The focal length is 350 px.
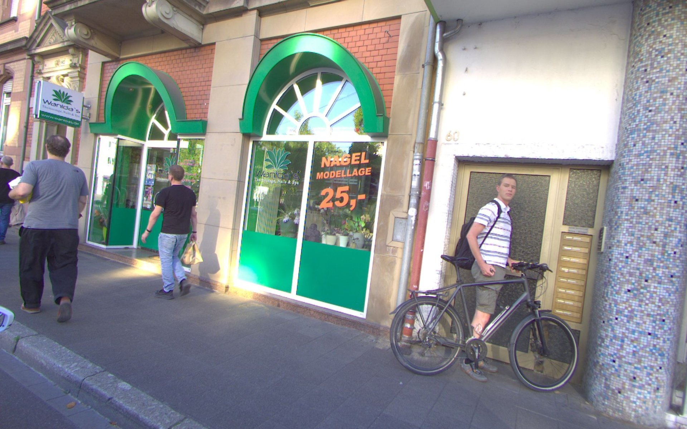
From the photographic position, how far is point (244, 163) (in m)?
5.53

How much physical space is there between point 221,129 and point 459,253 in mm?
4105

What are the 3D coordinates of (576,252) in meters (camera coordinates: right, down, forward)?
(2.44, 0.29, 3.72)

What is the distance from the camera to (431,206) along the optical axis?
13.6 feet

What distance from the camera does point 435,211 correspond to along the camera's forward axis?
13.8 feet

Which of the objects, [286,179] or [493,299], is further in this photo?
[286,179]

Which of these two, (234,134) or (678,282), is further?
(234,134)

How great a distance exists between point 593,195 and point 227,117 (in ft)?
16.6

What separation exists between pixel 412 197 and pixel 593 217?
1.88 metres

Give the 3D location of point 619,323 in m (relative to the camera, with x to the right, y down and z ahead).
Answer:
(2.37, 0.82, 3.05)

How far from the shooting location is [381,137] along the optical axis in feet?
14.5

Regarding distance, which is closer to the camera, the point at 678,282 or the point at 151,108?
the point at 678,282

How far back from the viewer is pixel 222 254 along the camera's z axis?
5.53 m

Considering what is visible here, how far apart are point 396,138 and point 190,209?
2.90 meters

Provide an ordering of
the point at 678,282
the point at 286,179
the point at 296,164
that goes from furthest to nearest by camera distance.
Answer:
the point at 296,164 > the point at 286,179 > the point at 678,282

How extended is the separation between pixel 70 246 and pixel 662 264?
18.3ft

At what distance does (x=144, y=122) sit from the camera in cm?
748

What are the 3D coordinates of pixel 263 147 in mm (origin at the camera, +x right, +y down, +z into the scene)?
(-1332, -1197, 5751)

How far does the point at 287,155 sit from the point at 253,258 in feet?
5.25

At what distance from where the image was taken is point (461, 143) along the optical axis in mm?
4103

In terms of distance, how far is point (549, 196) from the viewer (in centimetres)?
385

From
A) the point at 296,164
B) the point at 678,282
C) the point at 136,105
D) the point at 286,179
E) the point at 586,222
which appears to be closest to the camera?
the point at 678,282

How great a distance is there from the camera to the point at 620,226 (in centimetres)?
311
